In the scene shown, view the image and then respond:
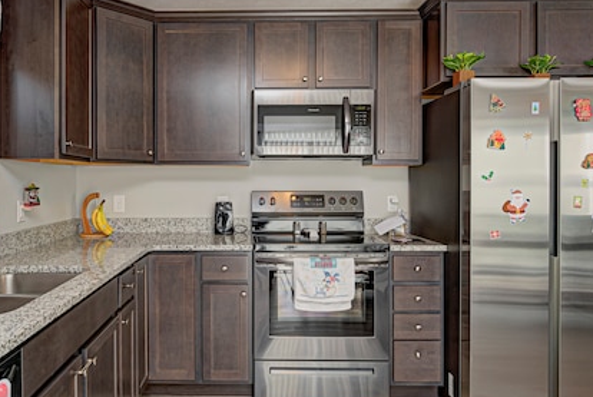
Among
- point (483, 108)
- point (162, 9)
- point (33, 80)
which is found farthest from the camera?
point (162, 9)

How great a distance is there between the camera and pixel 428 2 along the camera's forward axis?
10.0 ft

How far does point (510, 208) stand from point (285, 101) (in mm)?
1422

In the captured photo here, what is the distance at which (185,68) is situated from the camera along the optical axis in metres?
3.02

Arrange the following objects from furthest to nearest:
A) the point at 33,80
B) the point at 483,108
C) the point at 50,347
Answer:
the point at 483,108
the point at 33,80
the point at 50,347

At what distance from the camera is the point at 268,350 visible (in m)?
2.81

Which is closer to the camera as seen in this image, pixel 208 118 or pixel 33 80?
pixel 33 80

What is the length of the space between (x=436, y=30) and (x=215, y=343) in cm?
235

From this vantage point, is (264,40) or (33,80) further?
(264,40)

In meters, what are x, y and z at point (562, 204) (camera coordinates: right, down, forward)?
(1.34, 0.03, 2.61)

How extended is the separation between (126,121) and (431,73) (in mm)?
1960

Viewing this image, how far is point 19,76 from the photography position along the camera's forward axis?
213cm

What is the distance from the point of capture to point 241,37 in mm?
3056

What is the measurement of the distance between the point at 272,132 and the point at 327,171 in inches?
21.7

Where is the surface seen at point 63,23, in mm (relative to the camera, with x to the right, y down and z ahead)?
(-1158, -871, 2198)

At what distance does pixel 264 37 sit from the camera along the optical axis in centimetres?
307

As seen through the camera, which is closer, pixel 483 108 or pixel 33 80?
pixel 33 80

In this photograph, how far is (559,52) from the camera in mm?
3030

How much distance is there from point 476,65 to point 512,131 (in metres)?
0.59

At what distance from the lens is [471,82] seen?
2.55 metres

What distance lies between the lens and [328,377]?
283 centimetres

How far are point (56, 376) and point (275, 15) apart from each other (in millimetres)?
2492

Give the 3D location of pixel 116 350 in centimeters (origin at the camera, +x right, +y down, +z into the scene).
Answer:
(-81, 68, 205)
